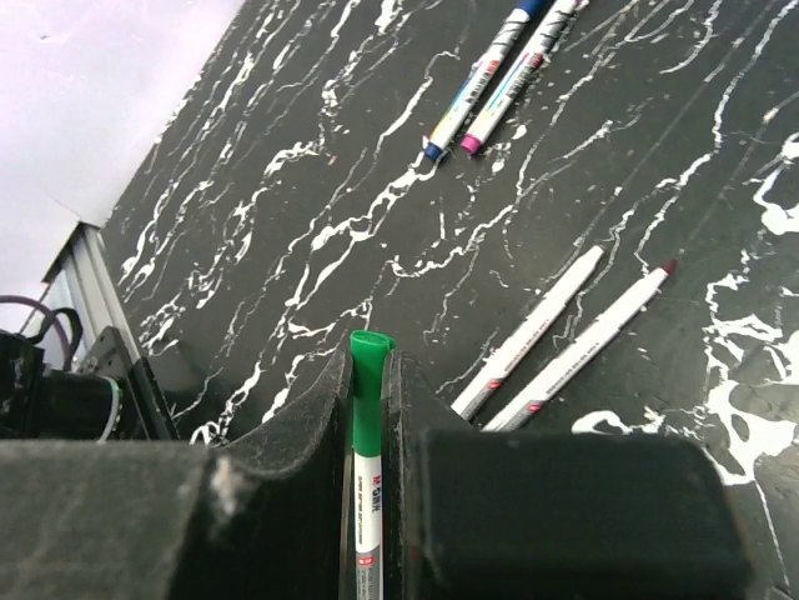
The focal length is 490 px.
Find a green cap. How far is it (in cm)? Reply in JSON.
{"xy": [370, 346], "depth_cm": 14.2}
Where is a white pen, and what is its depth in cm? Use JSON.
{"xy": [608, 324], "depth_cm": 20.4}
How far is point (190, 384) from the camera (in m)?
0.374
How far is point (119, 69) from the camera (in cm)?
53.9
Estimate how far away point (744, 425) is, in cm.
17.3
